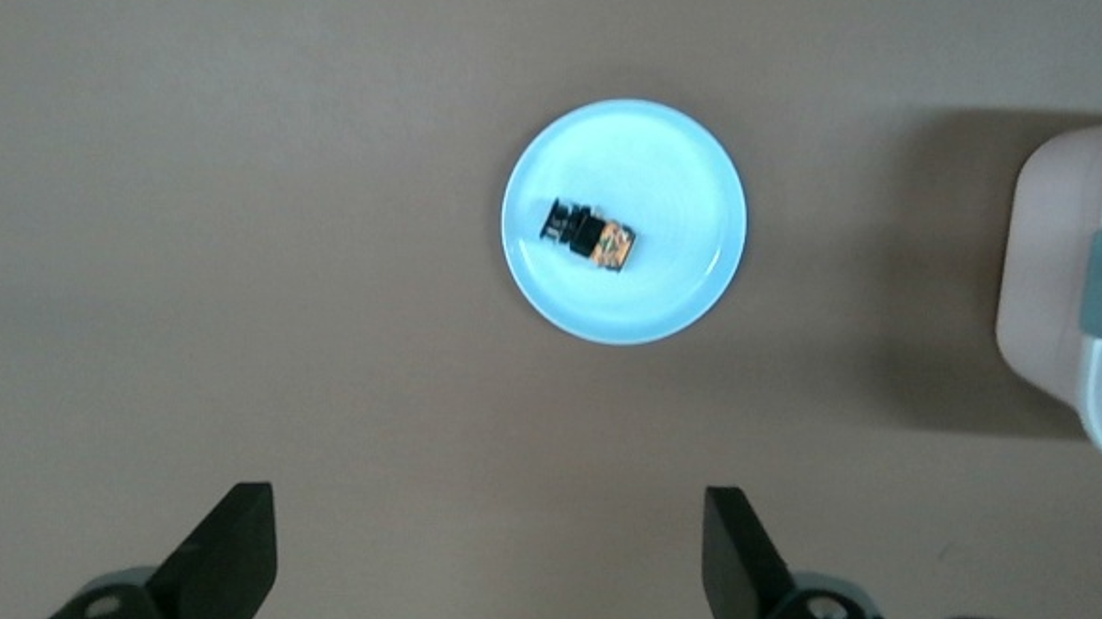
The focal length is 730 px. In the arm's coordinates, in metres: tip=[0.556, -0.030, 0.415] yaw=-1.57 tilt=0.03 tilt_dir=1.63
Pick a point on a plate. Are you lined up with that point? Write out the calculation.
Plate: at (672, 196)
Spot straight below the gripper: (535, 283)
Gap right in the picture ≈ 0.107 m
Gap up in the picture ≈ 0.067 m
Picture right, in the arm's axes = (cos(yaw), sin(yaw)) = (cos(-1.57), sin(-1.57)) = (0.001, -1.000)
Picture up, in the arm's axes = (-sin(yaw), cos(yaw)) = (1.000, 0.001)
Move = gap right × picture right + gap up × picture up = 0.107 × (0.001, -1.000) + 0.067 × (1.000, 0.001) = (0.067, -0.107) m
New position = tip + move = (0.556, -0.030) + (0.067, -0.107) = (0.623, -0.137) m
Distance to move = √(0.067² + (-0.107)²) = 0.126 m
Lined up (within 0.02 m)? 0.126 ≥ 0.02, so no
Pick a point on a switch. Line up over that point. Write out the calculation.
Switch: at (589, 234)
Spot straight below the gripper: (535, 283)
Gap right in the picture ≈ 0.042 m
Gap up in the picture ≈ 0.040 m
Picture right, in the arm's axes = (cos(yaw), sin(yaw)) = (cos(-1.57), sin(-1.57)) = (0.001, -1.000)
Picture up, in the arm's axes = (-sin(yaw), cos(yaw)) = (1.000, 0.001)
Move = gap right × picture right + gap up × picture up = 0.042 × (0.001, -1.000) + 0.040 × (1.000, 0.001) = (0.040, -0.042) m
New position = tip + move = (0.556, -0.030) + (0.040, -0.042) = (0.596, -0.072) m
Distance to move = √(0.040² + (-0.042)²) = 0.058 m
Lined up before the move (within 0.02 m)? 0.058 ≥ 0.02, so no
